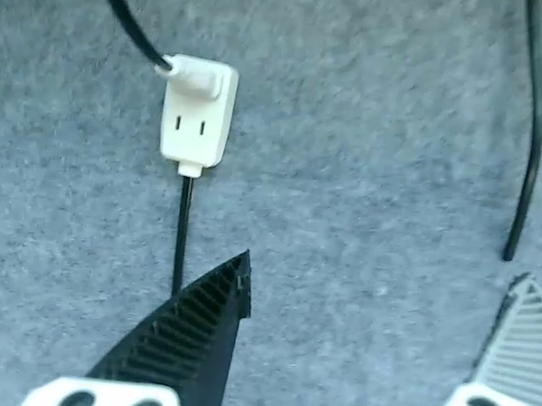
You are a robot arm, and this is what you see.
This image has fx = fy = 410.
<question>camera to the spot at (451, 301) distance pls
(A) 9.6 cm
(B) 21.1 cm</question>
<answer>B</answer>
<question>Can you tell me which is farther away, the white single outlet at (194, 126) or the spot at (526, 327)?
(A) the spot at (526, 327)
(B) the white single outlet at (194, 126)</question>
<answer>B</answer>
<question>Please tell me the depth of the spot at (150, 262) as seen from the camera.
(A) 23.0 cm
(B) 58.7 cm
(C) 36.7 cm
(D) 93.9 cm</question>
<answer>A</answer>
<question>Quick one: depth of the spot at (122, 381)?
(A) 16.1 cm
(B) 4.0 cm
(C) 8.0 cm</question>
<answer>C</answer>
